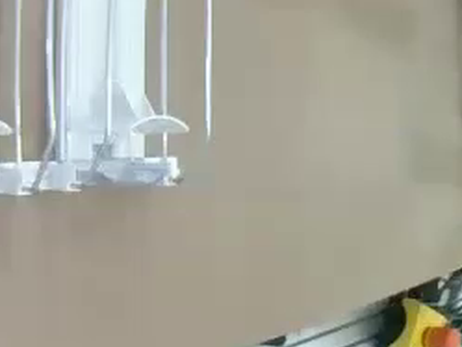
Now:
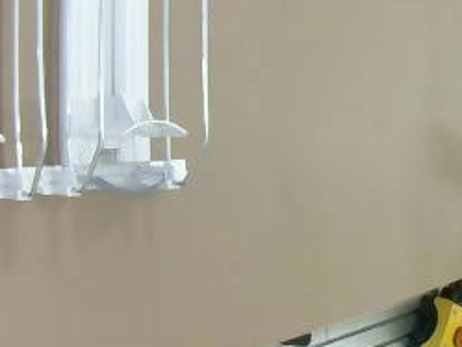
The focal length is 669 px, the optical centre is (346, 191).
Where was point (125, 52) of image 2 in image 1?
[123, 48]
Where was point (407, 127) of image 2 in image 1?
[386, 129]
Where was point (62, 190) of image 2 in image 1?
[60, 185]
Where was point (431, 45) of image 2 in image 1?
[409, 49]
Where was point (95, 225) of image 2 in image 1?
[90, 222]
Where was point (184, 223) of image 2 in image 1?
[176, 221]
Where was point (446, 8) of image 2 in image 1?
[423, 13]
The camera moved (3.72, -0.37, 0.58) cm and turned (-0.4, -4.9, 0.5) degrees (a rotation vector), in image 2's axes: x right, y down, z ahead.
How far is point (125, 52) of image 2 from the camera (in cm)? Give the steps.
Match in image 1: (123, 48)
Lens distortion: too large to triangulate
Depth by eye ≈ 44.4 cm
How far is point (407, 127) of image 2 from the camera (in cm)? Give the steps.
Match in image 1: (386, 129)
Lens distortion: small
With the camera's turn undone = (386, 129) rotated by (0.4, 4.9, -0.5) degrees = (443, 123)
Parallax in x = 443 - 407 = 36 px
Pixels from centre = 443 - 346 = 97 px
Depth = (focal length × move right - pixels from centre × move ahead) / parallax = (669 × 3.72 - 97 × 0.58) / 36 = (2488.68 - 56.26) / 36 = 2432.42 / 36 = 67.6 cm
